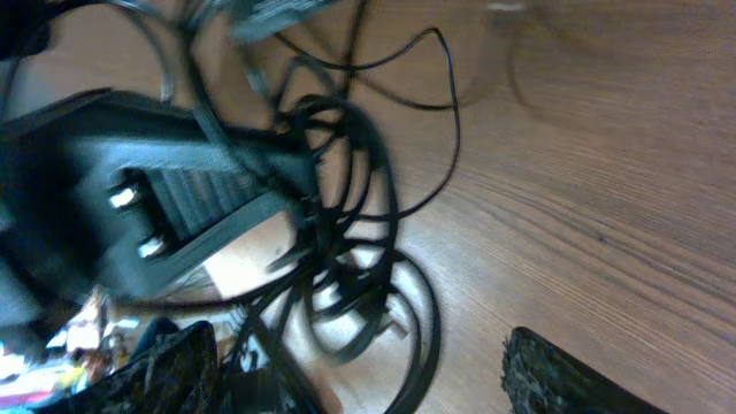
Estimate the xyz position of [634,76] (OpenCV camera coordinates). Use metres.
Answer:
(0.170, -0.082, 0.234)

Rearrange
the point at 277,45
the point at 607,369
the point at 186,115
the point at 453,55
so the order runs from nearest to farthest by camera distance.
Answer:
the point at 186,115 → the point at 607,369 → the point at 453,55 → the point at 277,45

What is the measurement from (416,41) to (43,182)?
0.345 meters

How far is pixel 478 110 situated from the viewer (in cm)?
32.0

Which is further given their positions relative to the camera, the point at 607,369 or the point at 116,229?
the point at 607,369

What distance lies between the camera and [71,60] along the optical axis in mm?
690

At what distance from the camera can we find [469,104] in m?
0.327

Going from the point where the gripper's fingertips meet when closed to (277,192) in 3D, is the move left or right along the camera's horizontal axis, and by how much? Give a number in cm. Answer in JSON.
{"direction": "left", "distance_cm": 3.2}

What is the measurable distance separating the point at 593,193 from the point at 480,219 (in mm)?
89

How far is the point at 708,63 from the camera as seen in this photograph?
0.207m

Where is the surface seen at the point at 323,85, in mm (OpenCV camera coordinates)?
(-56, -163, 507)

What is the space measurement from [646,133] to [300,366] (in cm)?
48.0

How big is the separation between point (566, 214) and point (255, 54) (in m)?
0.618

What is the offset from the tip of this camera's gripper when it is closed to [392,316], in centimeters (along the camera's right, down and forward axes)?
(2.9, 8.1, 29.4)

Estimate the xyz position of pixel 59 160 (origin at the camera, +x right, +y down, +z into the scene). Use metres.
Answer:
(-0.092, -0.014, 0.111)

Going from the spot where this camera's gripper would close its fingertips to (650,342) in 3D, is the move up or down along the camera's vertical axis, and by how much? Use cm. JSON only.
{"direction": "down", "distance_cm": 4.7}

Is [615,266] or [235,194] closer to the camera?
[235,194]

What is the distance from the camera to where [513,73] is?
0.297 m

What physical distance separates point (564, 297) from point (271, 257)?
0.449 meters

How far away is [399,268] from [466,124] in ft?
0.511

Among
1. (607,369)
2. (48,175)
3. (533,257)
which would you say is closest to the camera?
(48,175)

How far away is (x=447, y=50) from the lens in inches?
13.69

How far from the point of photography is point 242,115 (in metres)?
0.730

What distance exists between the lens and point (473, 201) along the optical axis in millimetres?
320

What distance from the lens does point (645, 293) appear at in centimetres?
22.4

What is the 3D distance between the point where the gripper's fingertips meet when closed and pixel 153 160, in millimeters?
89

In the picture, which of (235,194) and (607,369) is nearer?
(235,194)
